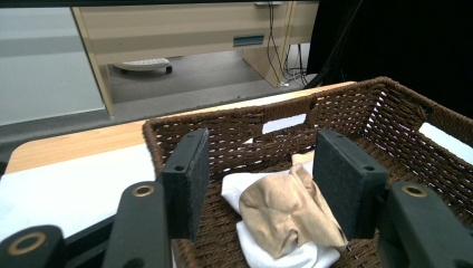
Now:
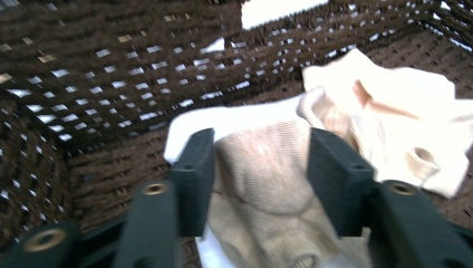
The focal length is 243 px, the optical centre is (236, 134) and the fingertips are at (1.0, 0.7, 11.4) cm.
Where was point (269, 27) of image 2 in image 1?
[274, 133]
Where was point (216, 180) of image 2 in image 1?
[254, 200]
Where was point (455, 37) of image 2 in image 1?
[377, 142]
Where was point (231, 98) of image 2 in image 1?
[252, 169]
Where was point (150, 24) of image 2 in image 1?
[223, 131]
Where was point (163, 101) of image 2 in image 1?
[217, 167]
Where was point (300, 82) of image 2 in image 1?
[290, 162]
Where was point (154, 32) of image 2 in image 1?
[224, 134]
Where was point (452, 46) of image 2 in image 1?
[375, 147]
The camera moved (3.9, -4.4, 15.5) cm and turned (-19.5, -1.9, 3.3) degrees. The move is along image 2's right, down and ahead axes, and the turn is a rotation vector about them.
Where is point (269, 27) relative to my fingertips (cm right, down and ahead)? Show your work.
In image 1: (274, 133)
Lens distortion: small, but the shift is too small to rely on once the turn is undone
Depth by eye ≈ 17.3 cm
Right of the camera = (x − centre x) × depth ÷ focal length = (269 − 236) × 17.3 ÷ 243 = 2.3 cm
Down from the camera = (y − centre y) × depth ÷ focal length = (27 − 134) × 17.3 ÷ 243 = -7.6 cm
From the fingertips = (right, down, depth) − fingertips = (2.3, -7.6, 17.3) − (1.0, 0.7, 11.4) = (1.3, -8.3, 5.9) cm
Between the fingers? no
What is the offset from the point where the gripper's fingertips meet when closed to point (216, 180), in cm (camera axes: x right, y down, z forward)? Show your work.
In image 1: (254, 200)
Lens distortion: small
Without the rotation = (254, 200) rotated by (19.5, 1.9, -3.3) degrees = (263, 114)
Parallax in y = 114 − 180 = -66 px
Pixels from centre = 114 − 134 = -20 px
Depth = (focal length × move down − pixels from centre × move ahead) ÷ parallax = (243 × (-4.4) − (-20) × 15.5) ÷ (-66) = (-1069.2 − (-310)) ÷ (-66) = -759.2 ÷ (-66) = 11.5 cm
Right of the camera = (x − centre x) × depth ÷ focal length = (216 − 236) × 11.5 ÷ 243 = -0.9 cm
Down from the camera = (y − centre y) × depth ÷ focal length = (180 − 134) × 11.5 ÷ 243 = 2.2 cm
From the fingertips = (right, down, depth) − fingertips = (-0.9, 2.2, 11.5) − (1.0, 0.7, 11.4) = (-1.9, 1.5, 0.1) cm
Between the fingers? maybe
